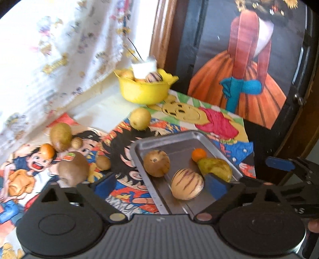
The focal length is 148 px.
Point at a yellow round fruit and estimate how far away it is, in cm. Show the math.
Pixel: (140, 119)
Edge pixels: (133, 128), (147, 109)
Size in pixels = √((147 - 133)² + (128 - 109)²) = 24 px
Physical size ≈ 5.8 cm
Depth = focal length × physical size / size in pixels = 148 × 5.8 / 24 = 35.8 cm
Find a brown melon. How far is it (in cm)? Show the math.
Pixel: (157, 163)
Edge pixels: (156, 149), (156, 177)
Size in pixels = 177 - 149 = 28 px
Physical size ≈ 4.9 cm
Depth = focal length × physical size / size in pixels = 148 × 4.9 / 28 = 25.9 cm
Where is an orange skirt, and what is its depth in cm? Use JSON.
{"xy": [249, 70], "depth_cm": 62.7}
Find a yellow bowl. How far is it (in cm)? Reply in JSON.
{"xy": [145, 90], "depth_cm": 42.9}
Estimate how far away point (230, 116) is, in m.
0.54
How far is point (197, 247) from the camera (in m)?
0.04
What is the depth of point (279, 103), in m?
0.65
